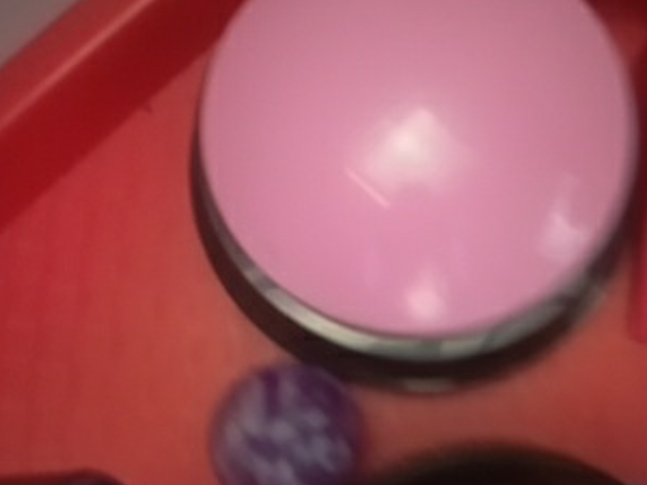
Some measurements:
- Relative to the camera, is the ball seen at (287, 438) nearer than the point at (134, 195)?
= Yes
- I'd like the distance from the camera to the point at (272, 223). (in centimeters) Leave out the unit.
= 11.2
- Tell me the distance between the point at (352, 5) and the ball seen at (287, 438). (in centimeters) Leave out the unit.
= 7.3
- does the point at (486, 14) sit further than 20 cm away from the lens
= No
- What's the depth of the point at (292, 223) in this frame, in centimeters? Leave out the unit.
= 11.2
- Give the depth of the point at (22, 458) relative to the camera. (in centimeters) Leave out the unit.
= 15.0
